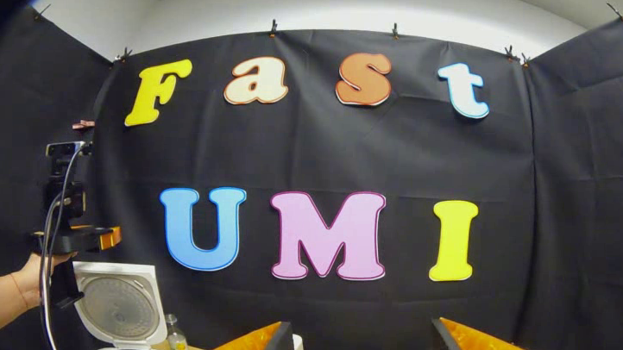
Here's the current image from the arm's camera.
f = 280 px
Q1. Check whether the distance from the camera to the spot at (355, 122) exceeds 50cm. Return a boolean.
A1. true

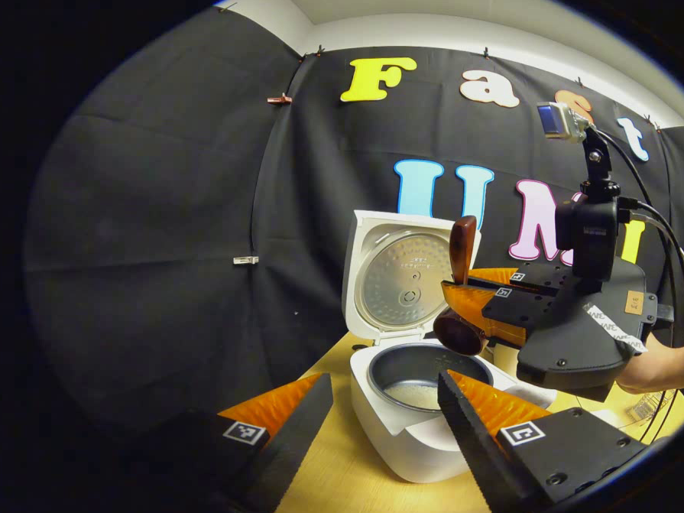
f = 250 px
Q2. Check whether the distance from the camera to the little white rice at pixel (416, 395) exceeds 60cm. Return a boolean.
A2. false

